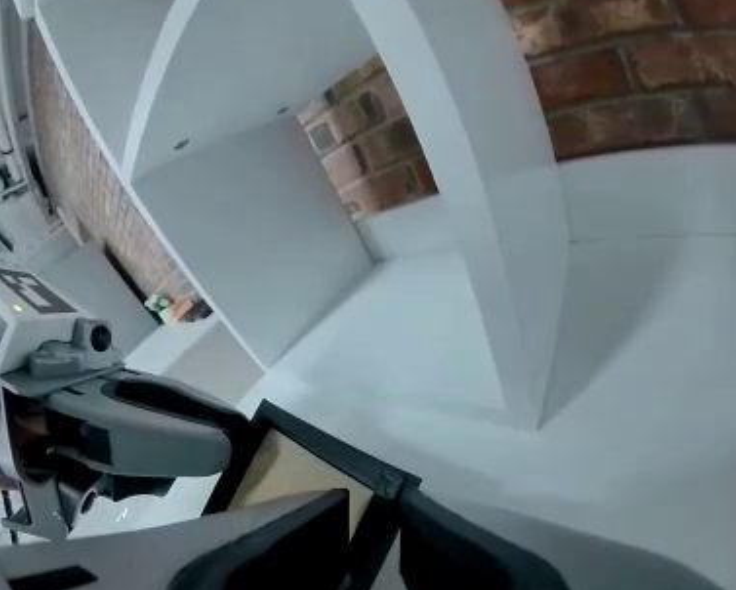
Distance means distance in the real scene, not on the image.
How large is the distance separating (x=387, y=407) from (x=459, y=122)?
0.18 m

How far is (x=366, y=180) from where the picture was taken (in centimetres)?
48.3

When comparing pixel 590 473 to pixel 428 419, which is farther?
pixel 428 419

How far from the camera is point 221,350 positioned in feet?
2.80

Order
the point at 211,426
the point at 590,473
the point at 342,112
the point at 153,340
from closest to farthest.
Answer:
1. the point at 590,473
2. the point at 211,426
3. the point at 342,112
4. the point at 153,340

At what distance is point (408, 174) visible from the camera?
0.44m

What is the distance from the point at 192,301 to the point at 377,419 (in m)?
1.44

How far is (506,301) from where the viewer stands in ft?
0.34

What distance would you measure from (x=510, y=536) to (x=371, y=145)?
1.589ft

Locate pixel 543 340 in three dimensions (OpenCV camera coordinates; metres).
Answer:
(0.096, 0.022, 0.144)

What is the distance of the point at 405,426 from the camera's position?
178 millimetres

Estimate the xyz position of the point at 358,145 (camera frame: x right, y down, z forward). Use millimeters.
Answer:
(-16, -236, 452)

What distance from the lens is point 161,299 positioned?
147.8 centimetres

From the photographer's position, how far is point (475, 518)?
0.367 ft

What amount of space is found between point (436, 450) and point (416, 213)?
0.966ft

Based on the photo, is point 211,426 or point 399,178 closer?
point 211,426

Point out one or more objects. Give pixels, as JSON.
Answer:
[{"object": "brick wall", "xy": [686, 6]}]

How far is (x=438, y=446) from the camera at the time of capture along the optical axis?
15.6 cm
